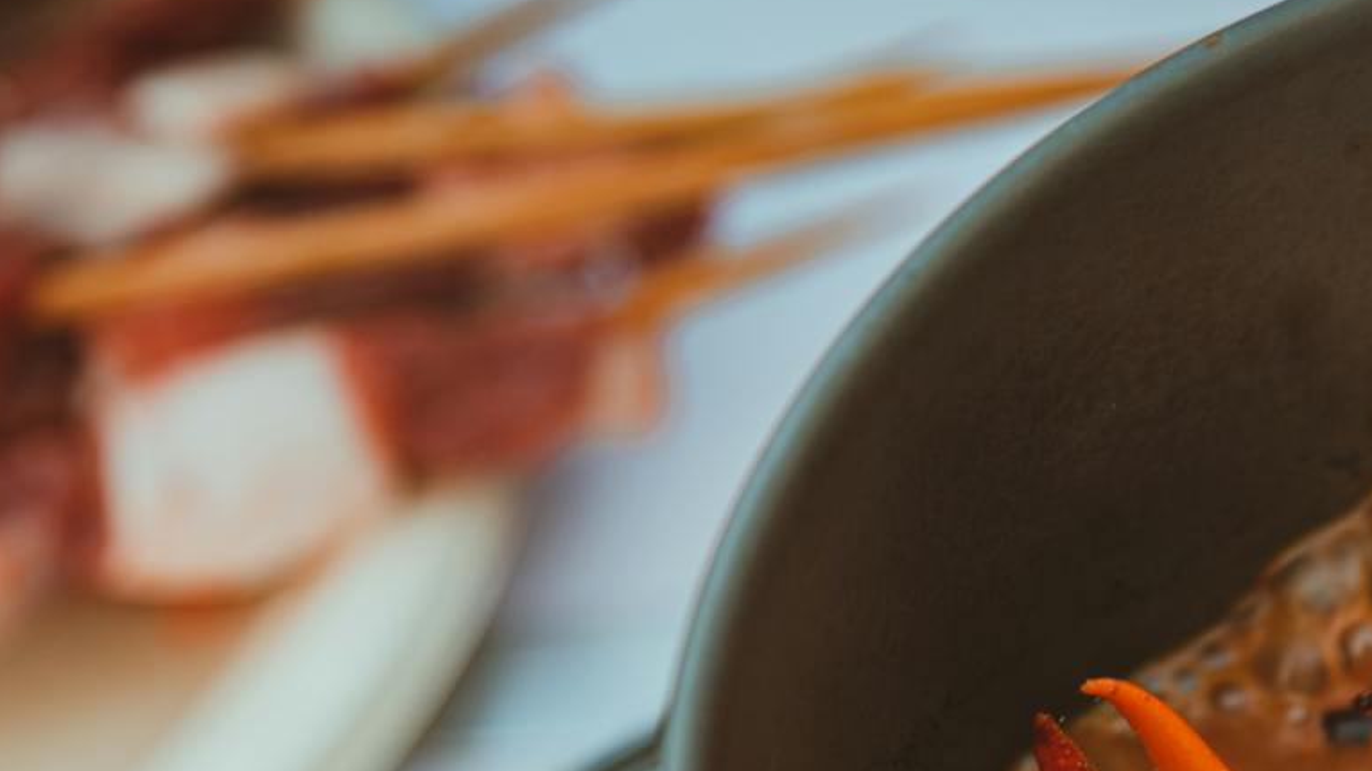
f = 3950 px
- From this vantage point, how far off is the wooden skewer stick at (x=522, y=201)?
- approximately 41.5 centimetres
